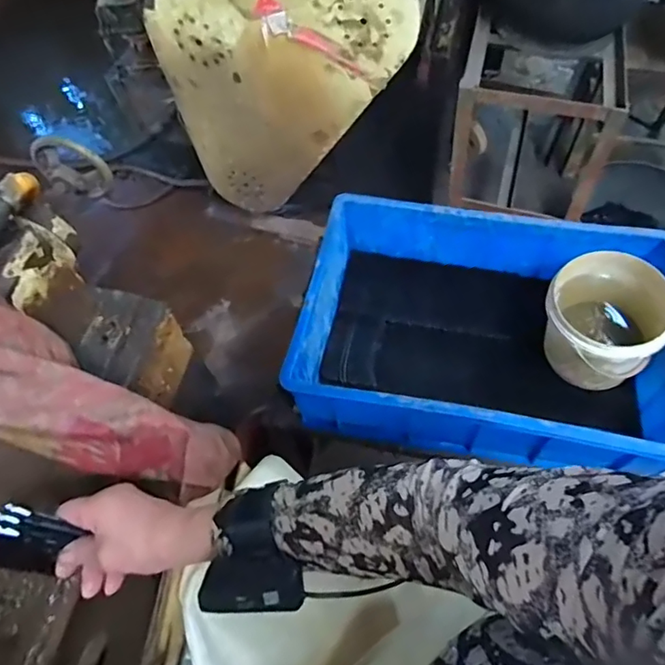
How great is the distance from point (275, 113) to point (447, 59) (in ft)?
1.405

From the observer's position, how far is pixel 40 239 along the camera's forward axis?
70.0cm

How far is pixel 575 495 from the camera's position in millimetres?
257

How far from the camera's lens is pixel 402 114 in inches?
47.75

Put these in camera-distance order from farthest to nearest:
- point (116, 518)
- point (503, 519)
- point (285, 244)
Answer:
1. point (285, 244)
2. point (116, 518)
3. point (503, 519)

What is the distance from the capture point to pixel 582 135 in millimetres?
1657

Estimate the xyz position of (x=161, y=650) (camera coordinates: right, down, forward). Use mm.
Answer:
(-152, 285, 500)

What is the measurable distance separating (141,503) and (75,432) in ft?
0.371

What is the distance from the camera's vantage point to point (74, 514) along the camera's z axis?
1.534ft

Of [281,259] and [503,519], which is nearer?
[503,519]

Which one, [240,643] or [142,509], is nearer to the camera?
[142,509]

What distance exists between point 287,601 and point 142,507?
0.505ft

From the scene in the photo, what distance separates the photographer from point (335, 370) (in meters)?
0.809

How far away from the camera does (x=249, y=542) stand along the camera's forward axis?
1.367 ft

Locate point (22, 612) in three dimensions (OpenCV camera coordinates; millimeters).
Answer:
(-319, 289, 585)

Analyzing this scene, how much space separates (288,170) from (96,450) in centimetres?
101.8

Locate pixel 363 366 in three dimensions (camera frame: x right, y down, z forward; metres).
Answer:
(0.051, 0.053, 0.809)

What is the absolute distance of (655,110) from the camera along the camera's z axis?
1905 millimetres

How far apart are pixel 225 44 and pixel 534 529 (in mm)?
1165

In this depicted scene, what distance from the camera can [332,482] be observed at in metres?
0.397

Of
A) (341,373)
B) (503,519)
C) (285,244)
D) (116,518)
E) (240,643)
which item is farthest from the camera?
(285,244)

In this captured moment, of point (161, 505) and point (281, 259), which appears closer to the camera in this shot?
point (161, 505)

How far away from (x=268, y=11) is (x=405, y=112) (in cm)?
38.7
